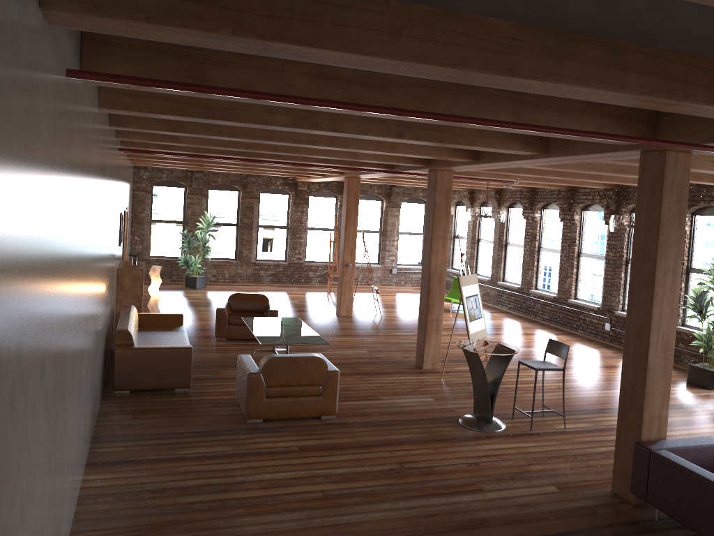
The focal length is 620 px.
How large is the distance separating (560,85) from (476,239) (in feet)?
48.9

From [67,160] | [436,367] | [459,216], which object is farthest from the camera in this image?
[459,216]

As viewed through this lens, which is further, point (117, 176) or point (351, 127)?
point (117, 176)

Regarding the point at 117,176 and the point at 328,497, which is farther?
the point at 117,176

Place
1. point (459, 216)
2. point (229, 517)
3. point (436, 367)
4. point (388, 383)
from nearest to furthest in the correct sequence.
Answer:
1. point (229, 517)
2. point (388, 383)
3. point (436, 367)
4. point (459, 216)

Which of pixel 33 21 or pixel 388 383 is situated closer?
pixel 33 21

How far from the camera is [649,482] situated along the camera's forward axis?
508 centimetres

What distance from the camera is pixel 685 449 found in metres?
5.21

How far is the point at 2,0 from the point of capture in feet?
5.96

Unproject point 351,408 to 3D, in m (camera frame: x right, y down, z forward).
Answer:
(-0.06, 2.05, 7.49)

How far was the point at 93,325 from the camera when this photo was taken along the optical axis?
5.62 metres

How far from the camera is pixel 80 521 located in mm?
4555

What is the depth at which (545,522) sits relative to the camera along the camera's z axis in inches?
196

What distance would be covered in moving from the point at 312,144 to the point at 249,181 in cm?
1053

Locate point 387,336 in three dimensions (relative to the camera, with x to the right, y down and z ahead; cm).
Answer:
(58, 186, 1183)

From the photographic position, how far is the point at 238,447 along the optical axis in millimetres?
6094

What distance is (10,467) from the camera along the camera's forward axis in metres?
2.23

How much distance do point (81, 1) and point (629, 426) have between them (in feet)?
17.4

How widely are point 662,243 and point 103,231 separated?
17.6 feet

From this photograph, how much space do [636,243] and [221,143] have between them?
210 inches

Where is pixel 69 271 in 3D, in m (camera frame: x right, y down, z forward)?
(-1.72, 0.19, 3.70)

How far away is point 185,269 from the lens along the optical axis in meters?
17.3

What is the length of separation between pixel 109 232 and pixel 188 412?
7.61 feet
